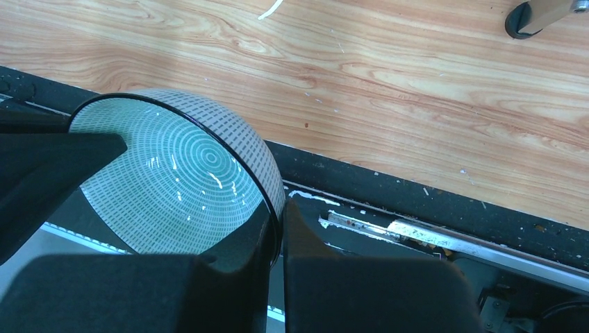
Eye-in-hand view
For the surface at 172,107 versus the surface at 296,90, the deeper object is the surface at 296,90.
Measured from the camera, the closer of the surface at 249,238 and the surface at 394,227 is the surface at 249,238.
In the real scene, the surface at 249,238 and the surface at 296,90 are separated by 181 millimetres, point to point.
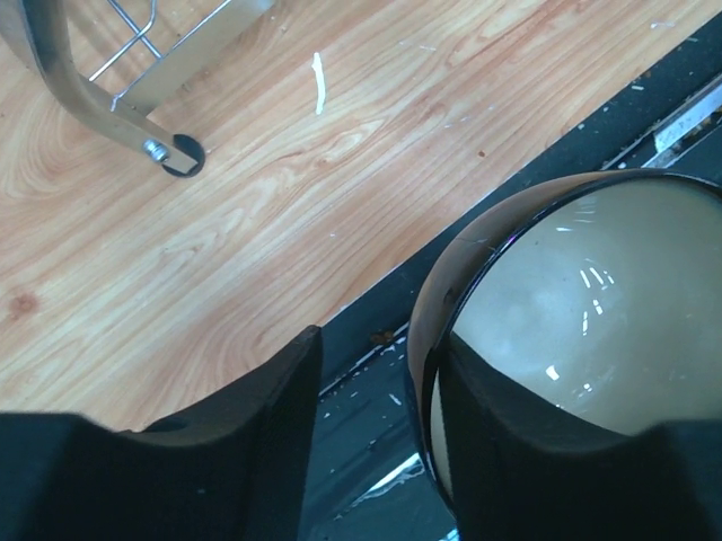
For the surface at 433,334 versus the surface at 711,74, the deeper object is the surface at 711,74.
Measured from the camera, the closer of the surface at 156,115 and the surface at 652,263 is the surface at 652,263.
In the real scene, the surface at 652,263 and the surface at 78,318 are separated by 286 millimetres, point to point.
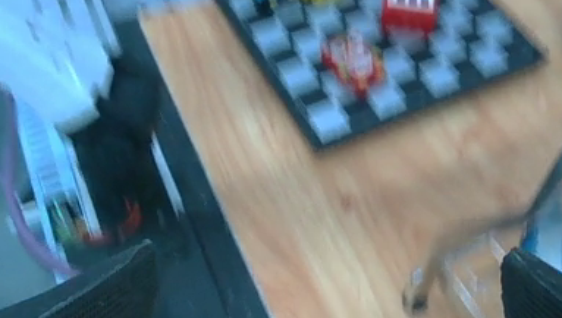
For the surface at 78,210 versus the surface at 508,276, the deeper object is the surface at 78,210.
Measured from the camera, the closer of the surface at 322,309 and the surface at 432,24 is the surface at 322,309.
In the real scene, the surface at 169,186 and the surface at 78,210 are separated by 88 millimetres, point to point.
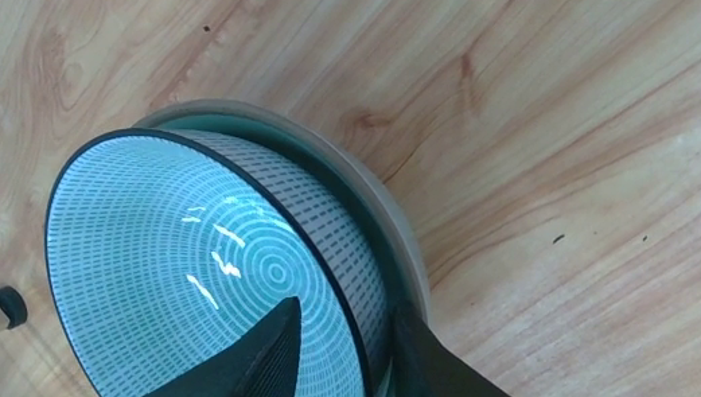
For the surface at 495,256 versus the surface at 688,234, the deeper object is the surface at 495,256.
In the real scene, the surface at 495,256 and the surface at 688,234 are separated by 58 millimetres, point to point.
